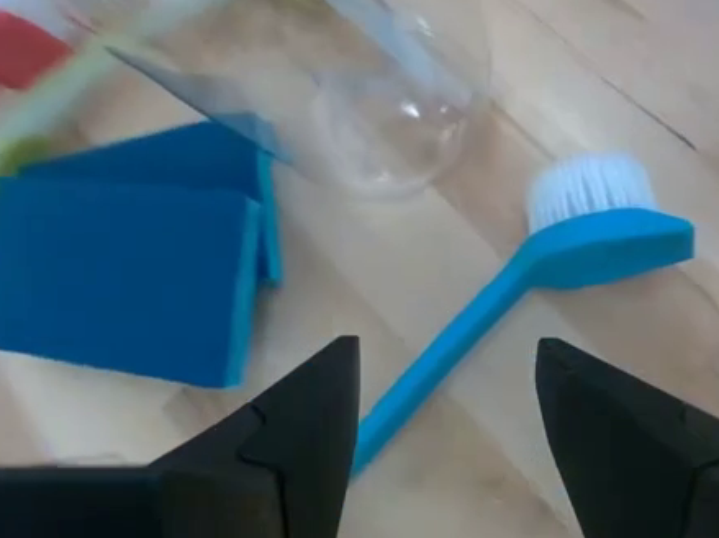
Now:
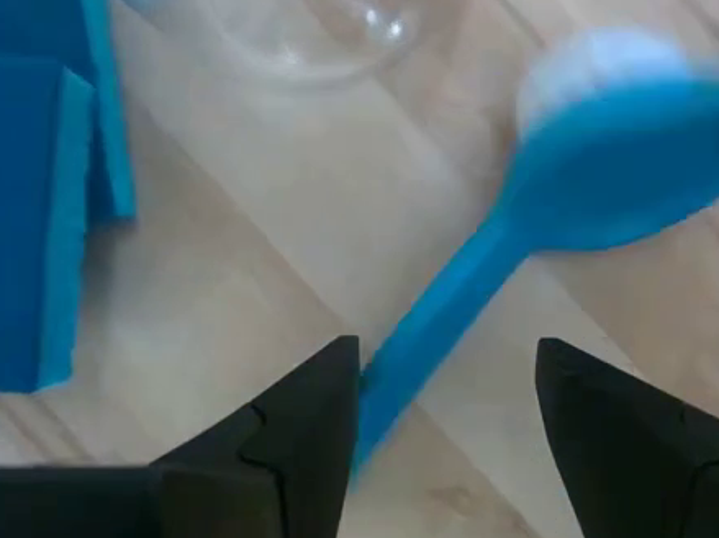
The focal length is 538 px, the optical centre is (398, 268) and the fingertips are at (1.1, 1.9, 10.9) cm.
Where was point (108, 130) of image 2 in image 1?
[268, 230]
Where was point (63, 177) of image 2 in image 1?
[244, 258]
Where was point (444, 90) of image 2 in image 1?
[486, 195]
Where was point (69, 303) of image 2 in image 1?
[244, 334]
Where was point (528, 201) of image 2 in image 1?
[530, 258]
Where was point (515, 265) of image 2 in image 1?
[520, 295]
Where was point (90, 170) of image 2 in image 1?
[257, 254]
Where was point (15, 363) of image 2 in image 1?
[208, 368]
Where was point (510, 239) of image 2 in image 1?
[517, 280]
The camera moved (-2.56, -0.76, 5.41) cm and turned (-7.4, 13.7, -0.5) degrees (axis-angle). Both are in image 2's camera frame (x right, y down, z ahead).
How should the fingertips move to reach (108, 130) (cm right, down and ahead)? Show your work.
Same point in image 1: (268, 230)
Lens distortion: small, but the point shifts too little to triangulate reliably
Depth by eye ≈ 11.8 cm
Right of the camera = (x − centre x) × depth / focal length = (108 − 398) × 11.8 / 538 = -6.4 cm
Down from the camera = (y − centre y) × depth / focal length = (130 − 268) × 11.8 / 538 = -3.0 cm
Offset = (right, down, depth) − fingertips = (-6.4, -3.0, 11.8) − (1.1, 1.9, 10.9) = (-7.5, -4.9, 0.9) cm
Between the fingers? no
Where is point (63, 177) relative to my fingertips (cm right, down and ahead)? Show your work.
Same point in image 1: (244, 258)
Lens distortion: small, but the point shifts too little to triangulate reliably
Depth by eye ≈ 10.3 cm
Right of the camera = (x − centre x) × depth / focal length = (63 − 398) × 10.3 / 538 = -6.4 cm
Down from the camera = (y − centre y) × depth / focal length = (177 − 268) × 10.3 / 538 = -1.7 cm
Offset = (right, down, depth) − fingertips = (-6.4, -1.7, 10.3) − (1.1, 1.9, 10.9) = (-7.5, -3.6, -0.6) cm
Between the fingers? no
